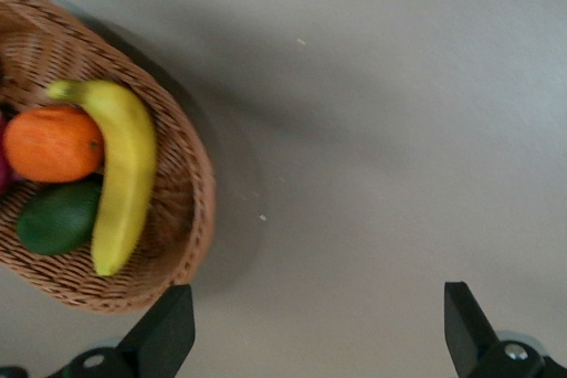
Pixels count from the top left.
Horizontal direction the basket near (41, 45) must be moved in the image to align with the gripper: right.
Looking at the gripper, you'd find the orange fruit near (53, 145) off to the left in this shot.
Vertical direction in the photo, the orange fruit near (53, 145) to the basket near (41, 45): up.
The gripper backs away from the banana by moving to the right.
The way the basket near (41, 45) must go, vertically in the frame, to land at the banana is down.
